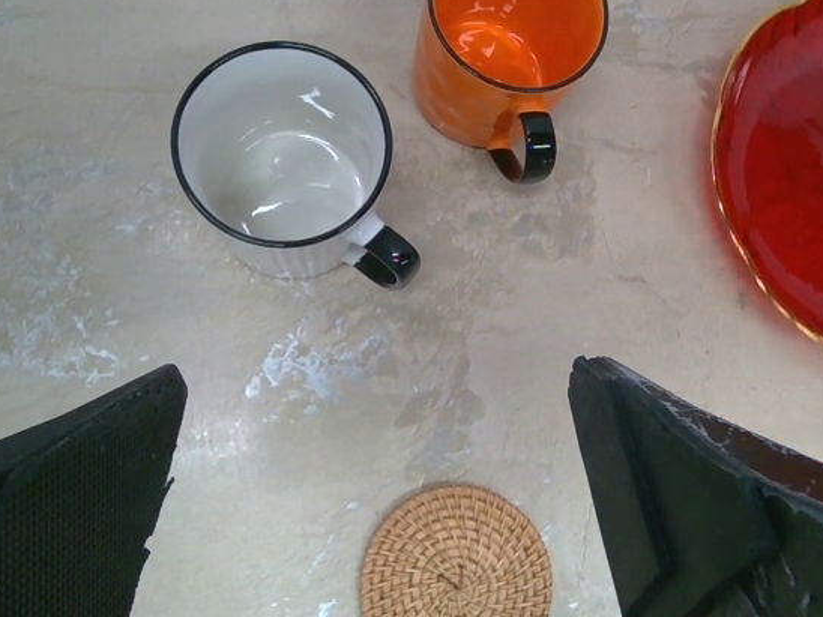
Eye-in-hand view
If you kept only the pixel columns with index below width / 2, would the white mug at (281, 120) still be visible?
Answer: Yes.
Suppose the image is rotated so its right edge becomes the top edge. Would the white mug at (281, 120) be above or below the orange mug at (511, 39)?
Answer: Below.
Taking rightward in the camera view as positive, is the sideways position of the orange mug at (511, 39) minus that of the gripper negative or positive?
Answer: Positive.
